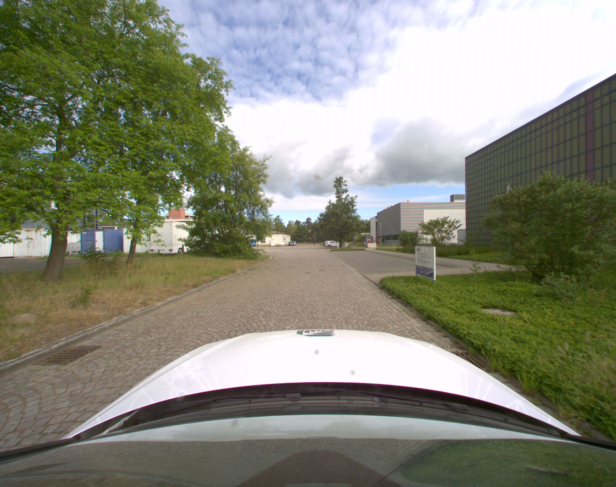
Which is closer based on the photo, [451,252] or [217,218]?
[217,218]

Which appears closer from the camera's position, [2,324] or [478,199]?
[2,324]

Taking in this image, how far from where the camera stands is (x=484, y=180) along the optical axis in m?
22.9

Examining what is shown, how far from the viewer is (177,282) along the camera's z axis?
775 cm

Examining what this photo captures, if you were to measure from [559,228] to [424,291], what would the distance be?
3.99 m

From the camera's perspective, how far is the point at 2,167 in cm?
504

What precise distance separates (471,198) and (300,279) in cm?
2411

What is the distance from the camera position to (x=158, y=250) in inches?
923

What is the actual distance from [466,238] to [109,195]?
23.2m

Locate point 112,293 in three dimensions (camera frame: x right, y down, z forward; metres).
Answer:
(-5.11, 1.28, 5.89)

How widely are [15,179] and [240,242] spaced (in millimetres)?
11258

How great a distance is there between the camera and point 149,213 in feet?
23.0

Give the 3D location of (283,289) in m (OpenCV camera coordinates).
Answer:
(-0.92, 1.51, 7.43)

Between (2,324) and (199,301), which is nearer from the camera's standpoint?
(2,324)

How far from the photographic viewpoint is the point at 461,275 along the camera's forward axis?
7812mm

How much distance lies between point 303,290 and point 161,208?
586 cm

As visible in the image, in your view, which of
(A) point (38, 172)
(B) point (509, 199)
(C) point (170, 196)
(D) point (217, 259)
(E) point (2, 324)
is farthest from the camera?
(D) point (217, 259)

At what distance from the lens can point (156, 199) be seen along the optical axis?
7034 millimetres

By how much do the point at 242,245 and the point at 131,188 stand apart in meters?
9.01

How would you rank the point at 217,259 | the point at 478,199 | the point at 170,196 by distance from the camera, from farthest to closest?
the point at 478,199 > the point at 217,259 > the point at 170,196

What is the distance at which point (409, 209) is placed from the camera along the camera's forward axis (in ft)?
149

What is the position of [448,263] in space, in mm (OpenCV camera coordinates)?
(7624, 1194, 12950)

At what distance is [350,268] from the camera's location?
1360cm
